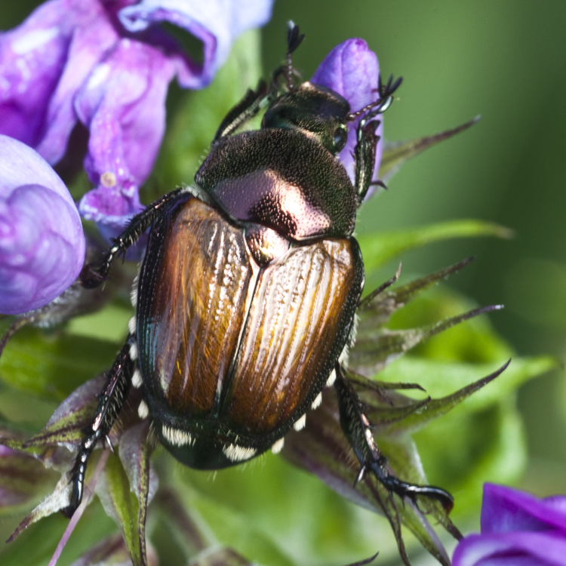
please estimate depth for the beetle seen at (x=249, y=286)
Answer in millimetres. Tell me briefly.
Depth: 33mm.
